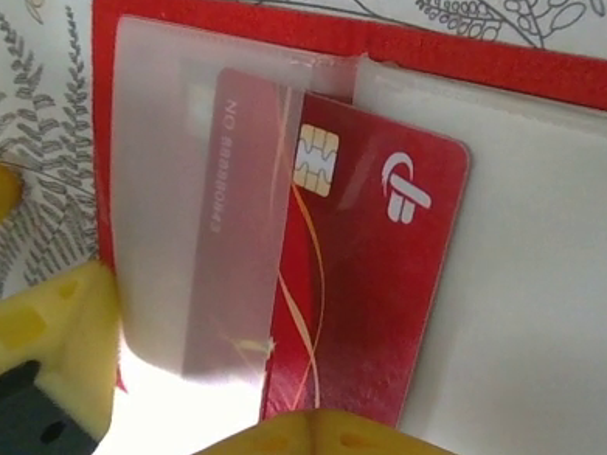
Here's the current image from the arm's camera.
What's the range from the camera to the spot at (41, 64)? Use a full sentence.
The spot at (41, 64) has a depth from the camera of 169 mm.
how far away is the spot at (371, 10) from the camera in this shot
Use a full sentence.
The spot at (371, 10) lies at roughly 102 mm from the camera.
Range to the spot at (461, 339)? Use a full sentence.
Measured from the camera, the spot at (461, 339) is 98 mm away.
Is the spot at (391, 50) at less than 200 mm from the camera? Write 1 for yes and 0 for no.
1
Depth estimate for the spot at (373, 440), please. Use a full sentence.
The range from the camera to the spot at (373, 440) is 80 mm.
In this photo, does the spot at (301, 306) lie less than 200 mm from the point the shot was taken from? Write 1 for yes and 0 for no.
1
Can you estimate how far the spot at (373, 440) is from the spot at (371, 10)? Use a full sentence.
The actual distance between the spot at (371, 10) and the spot at (373, 440) is close to 68 mm.
